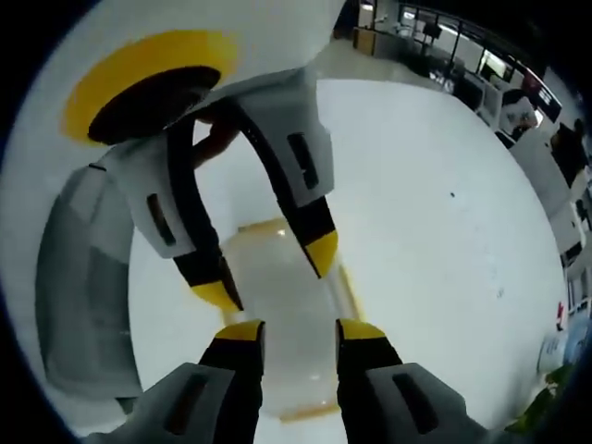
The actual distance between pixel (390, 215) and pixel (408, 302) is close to 13 cm.
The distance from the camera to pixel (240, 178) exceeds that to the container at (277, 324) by 10 cm.
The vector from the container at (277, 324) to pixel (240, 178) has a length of 22 cm.
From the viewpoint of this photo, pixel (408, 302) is 21 cm away.
